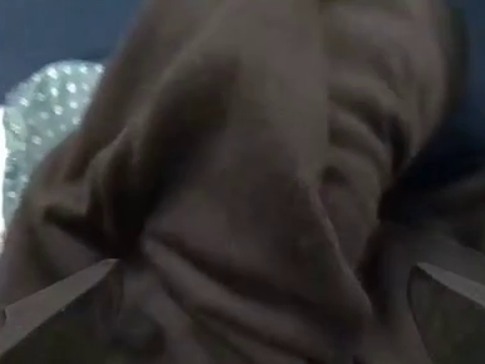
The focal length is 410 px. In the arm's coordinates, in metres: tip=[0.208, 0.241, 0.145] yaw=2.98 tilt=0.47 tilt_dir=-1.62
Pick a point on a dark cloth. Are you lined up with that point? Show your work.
Dark cloth: pixel (263, 202)
Spot straight below the gripper: (266, 287)
Error right in the image ≈ -0.001 m
Error up in the image ≈ 0.019 m
Image right, in the arm's axes = (cos(yaw), sin(yaw)) = (cos(2.98), sin(2.98)) = (-0.987, 0.161)
Image up, in the arm's axes = (-sin(yaw), cos(yaw)) = (-0.161, -0.987)
Move = error right · image right + error up · image up = -0.001 · (-0.987, 0.161) + 0.019 · (-0.161, -0.987) = (-0.002, -0.019) m
Goal = tip + move = (0.208, 0.241) + (-0.002, -0.019) = (0.206, 0.222) m
Distance to move = √((-0.002)² + (-0.019)²) = 0.019 m
Lined up (within 0.02 m)? 0.019 < 0.02, so yes
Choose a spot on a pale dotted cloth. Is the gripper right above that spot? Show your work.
Pale dotted cloth: pixel (45, 94)
Spot straight below the gripper: (266, 287)
Error right in the image ≈ -0.086 m
Error up in the image ≈ 0.074 m
Image right, in the arm's axes = (cos(yaw), sin(yaw)) = (cos(2.98), sin(2.98)) = (-0.987, 0.161)
Image up, in the arm's axes = (-sin(yaw), cos(yaw)) = (-0.161, -0.987)
Move = error right · image right + error up · image up = -0.086 · (-0.987, 0.161) + 0.074 · (-0.161, -0.987) = (0.073, -0.087) m
Goal = tip + move = (0.208, 0.241) + (0.073, -0.087) = (0.281, 0.154) m
Distance to move = √(0.073² + (-0.087)²) = 0.114 m
Lined up (within 0.02 m)? 0.114 ≥ 0.02, so no
